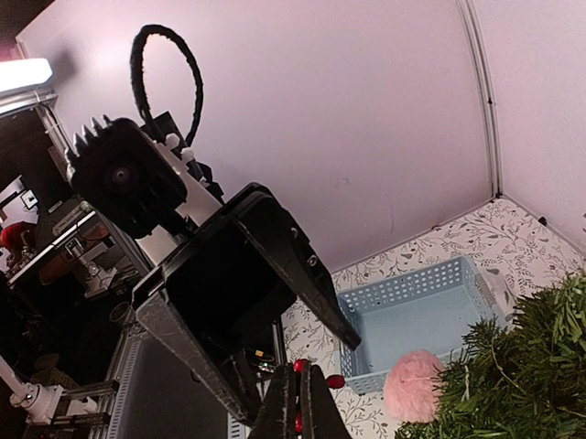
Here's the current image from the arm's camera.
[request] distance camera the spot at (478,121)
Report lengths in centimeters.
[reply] I'd estimate 71.9 cm.
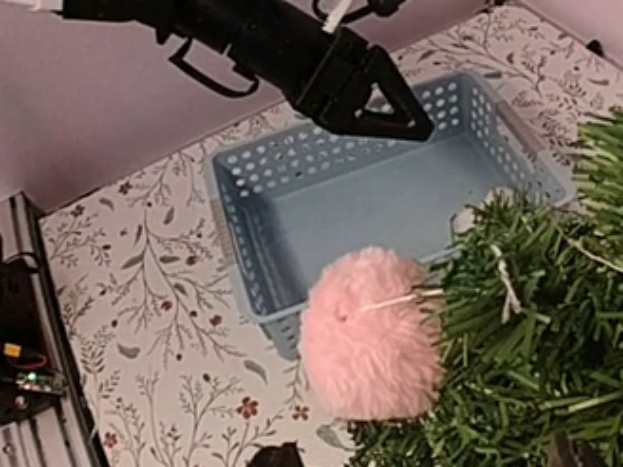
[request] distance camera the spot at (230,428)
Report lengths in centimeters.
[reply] I'd estimate 52.8 cm.
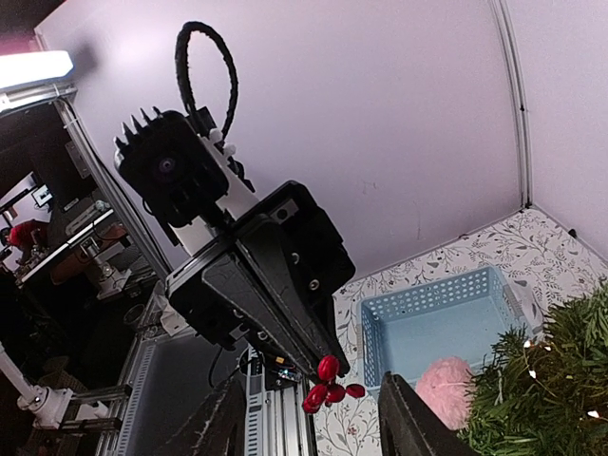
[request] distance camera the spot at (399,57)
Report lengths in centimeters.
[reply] I'd estimate 62.1 cm.
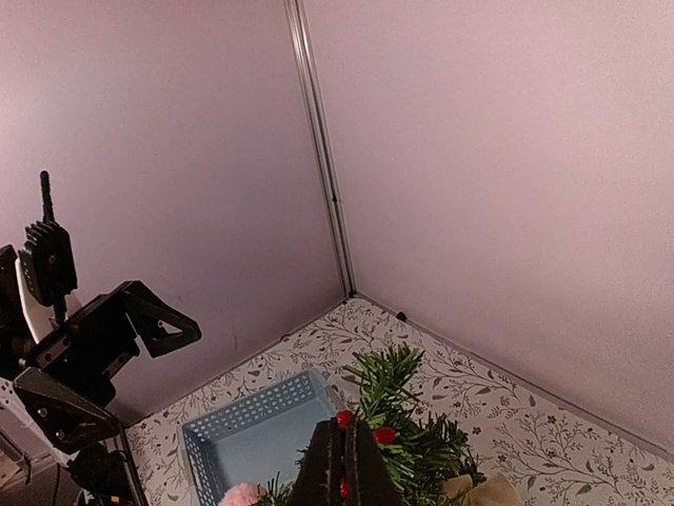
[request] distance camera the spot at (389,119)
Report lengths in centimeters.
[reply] I'd estimate 66.3 cm.
